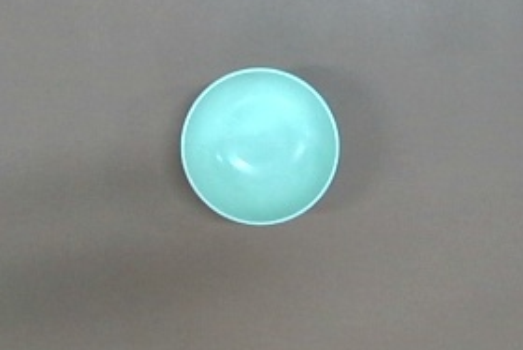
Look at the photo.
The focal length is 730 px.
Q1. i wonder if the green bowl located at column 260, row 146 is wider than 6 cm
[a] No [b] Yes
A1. [b] Yes

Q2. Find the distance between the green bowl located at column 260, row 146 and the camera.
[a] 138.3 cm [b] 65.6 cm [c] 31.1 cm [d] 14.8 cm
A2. [b] 65.6 cm

